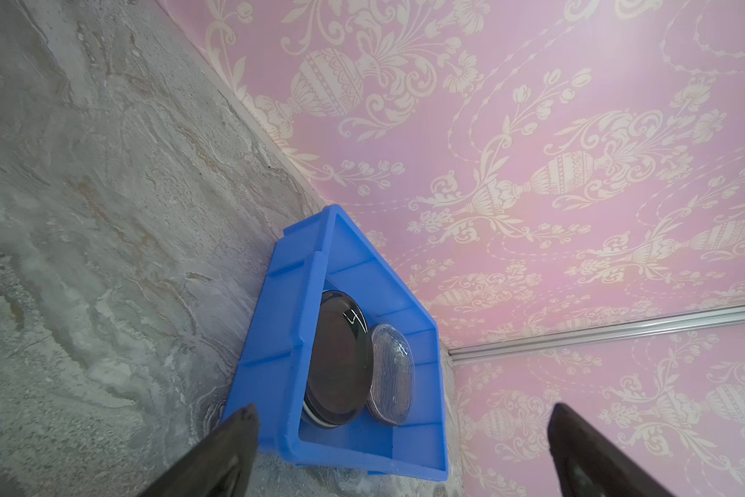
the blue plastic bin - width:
9 inches
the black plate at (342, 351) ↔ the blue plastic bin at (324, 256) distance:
6 inches
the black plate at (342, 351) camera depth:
16 inches
